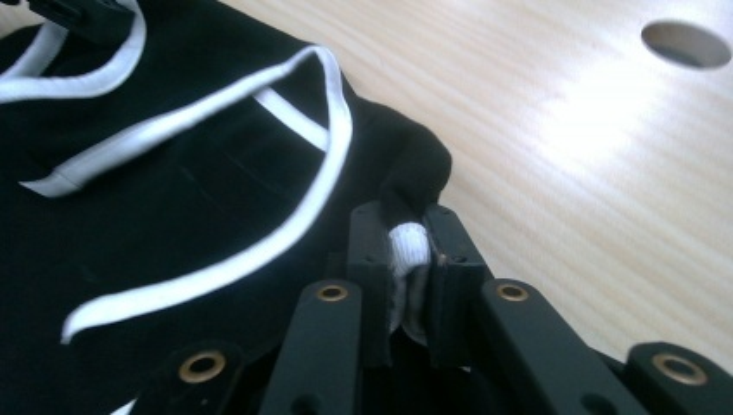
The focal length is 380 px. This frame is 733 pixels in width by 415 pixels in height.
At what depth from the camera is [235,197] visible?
166 millimetres

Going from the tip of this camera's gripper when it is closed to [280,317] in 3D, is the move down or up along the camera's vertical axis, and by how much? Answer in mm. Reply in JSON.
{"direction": "down", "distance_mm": 30}

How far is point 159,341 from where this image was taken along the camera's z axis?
0.118 metres

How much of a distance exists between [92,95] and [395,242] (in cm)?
19.4

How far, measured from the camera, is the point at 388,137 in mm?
166

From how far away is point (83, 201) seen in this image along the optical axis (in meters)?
0.167

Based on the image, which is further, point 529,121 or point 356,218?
point 529,121

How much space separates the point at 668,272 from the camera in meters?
0.152

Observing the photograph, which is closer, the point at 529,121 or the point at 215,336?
the point at 215,336

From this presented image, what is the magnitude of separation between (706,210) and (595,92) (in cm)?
8.0

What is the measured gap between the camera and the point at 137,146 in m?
0.176

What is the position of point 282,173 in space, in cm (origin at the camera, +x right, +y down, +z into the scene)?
(-3.8, -1.5, 17.1)

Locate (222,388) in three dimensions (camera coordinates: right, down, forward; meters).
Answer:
(-0.020, 0.025, 0.051)

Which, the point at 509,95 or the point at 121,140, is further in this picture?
the point at 509,95

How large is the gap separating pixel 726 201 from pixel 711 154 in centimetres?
2.8

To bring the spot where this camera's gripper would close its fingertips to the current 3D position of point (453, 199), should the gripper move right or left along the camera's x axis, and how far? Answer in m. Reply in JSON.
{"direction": "right", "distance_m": 0.031}

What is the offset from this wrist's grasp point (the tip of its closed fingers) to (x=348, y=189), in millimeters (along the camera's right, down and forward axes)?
(-16, -14, 46)

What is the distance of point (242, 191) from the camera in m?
0.168

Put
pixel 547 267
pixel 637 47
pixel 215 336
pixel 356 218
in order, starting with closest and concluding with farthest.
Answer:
pixel 356 218 → pixel 215 336 → pixel 547 267 → pixel 637 47

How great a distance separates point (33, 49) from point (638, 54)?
34.4cm

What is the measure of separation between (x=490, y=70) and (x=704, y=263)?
138 mm

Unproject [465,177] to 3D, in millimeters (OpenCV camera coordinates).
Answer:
(47, -14, 178)

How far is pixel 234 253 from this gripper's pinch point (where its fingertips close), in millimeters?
70

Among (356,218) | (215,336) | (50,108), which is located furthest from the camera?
(50,108)

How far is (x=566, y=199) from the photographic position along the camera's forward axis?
0.171 meters

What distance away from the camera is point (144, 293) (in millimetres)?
127
